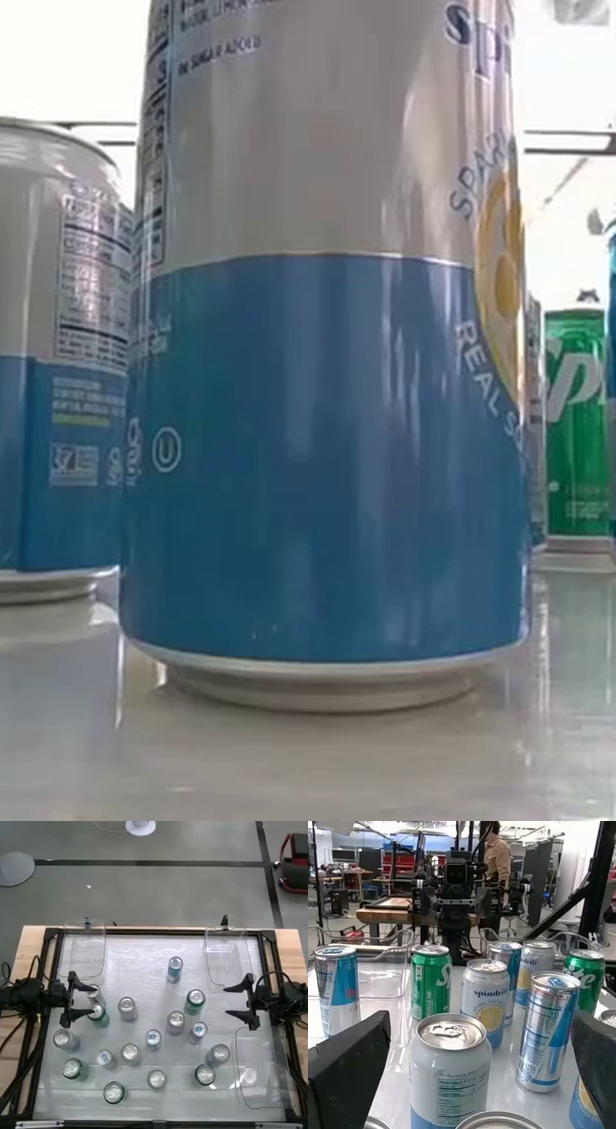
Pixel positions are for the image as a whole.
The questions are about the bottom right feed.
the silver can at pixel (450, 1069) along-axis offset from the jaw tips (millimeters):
70
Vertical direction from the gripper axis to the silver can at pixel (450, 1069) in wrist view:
down
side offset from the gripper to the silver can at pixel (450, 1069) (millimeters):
left 15
